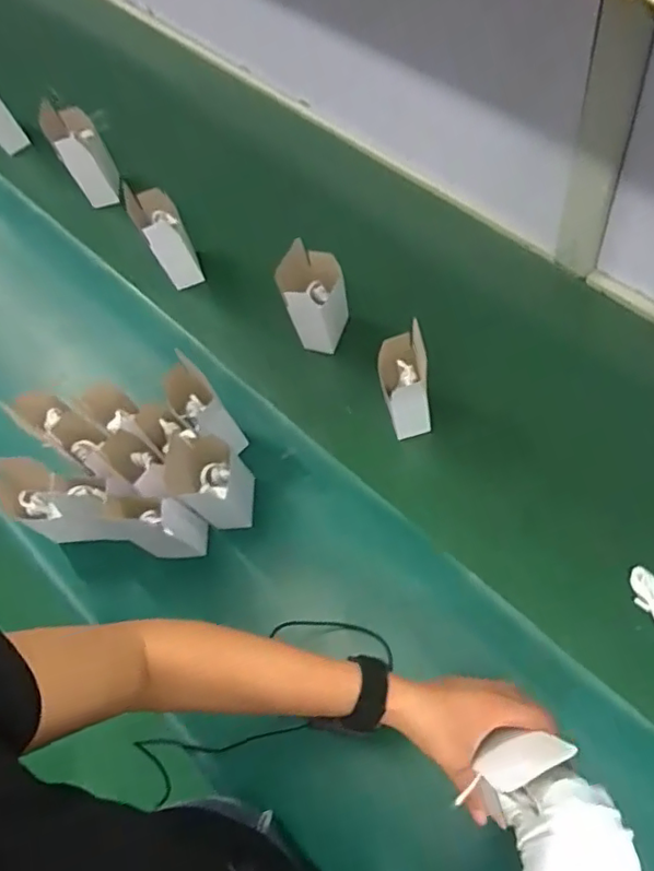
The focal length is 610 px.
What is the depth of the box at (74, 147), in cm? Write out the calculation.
Endpoints: (46, 99), (115, 206)
True size ≈ 19.1 cm
Apparent size = √((115 - 46)² + (206 - 99)²) = 127 px
Distance from the camera = focal length × true size / apparent size = 610 × 19.1 / 127 = 91.7 cm
